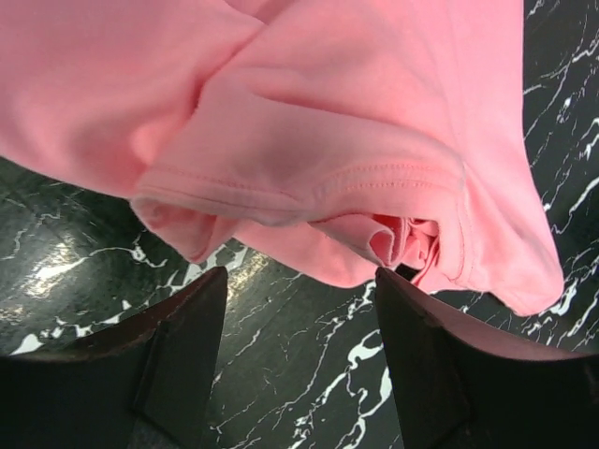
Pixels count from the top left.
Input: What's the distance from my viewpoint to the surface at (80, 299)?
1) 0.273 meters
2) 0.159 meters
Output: 2)
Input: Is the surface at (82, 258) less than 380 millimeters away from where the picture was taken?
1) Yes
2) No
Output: 1)
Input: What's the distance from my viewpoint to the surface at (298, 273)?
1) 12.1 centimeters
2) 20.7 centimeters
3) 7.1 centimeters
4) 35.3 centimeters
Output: 2)
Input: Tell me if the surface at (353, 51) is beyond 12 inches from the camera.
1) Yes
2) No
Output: 2)
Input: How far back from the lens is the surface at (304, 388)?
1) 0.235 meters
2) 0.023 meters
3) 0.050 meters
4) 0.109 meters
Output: 1)
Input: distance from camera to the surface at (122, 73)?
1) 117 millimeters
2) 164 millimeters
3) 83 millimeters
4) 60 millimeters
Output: 1)
